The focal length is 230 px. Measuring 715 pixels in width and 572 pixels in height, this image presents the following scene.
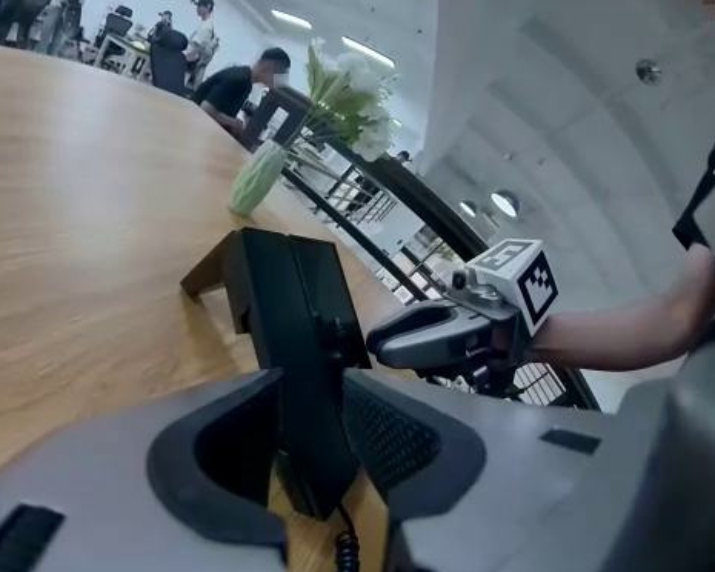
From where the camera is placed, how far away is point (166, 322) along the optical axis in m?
0.143

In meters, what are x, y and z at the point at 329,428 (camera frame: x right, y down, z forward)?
(-0.015, 0.095, 0.143)

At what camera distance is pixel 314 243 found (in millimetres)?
193

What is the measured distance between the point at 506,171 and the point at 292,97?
490.1cm

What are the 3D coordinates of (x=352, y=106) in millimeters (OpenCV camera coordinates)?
(2, -232, 252)

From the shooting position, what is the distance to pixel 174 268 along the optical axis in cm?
17.6

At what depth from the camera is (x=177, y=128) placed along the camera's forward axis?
0.373 metres

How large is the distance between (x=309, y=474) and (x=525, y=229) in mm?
6354

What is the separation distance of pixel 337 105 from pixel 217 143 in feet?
1.466

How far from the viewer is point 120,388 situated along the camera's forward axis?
9.2 centimetres

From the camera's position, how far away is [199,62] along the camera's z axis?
1664 millimetres

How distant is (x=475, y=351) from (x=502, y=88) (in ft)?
13.861

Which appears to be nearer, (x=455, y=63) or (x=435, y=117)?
(x=455, y=63)

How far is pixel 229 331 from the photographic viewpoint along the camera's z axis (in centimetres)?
18.5

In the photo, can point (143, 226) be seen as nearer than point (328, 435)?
No

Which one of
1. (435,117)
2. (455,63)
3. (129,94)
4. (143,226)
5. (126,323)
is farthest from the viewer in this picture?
(435,117)

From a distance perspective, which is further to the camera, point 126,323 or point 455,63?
point 455,63

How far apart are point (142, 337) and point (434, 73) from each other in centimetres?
268.0

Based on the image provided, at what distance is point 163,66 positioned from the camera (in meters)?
0.771

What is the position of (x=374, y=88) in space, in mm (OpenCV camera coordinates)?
(32, -249, 238)

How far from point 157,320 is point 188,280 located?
0.140 feet

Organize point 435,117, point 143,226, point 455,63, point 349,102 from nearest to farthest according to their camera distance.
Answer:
point 143,226 < point 349,102 < point 455,63 < point 435,117

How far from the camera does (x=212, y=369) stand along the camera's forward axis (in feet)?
0.495
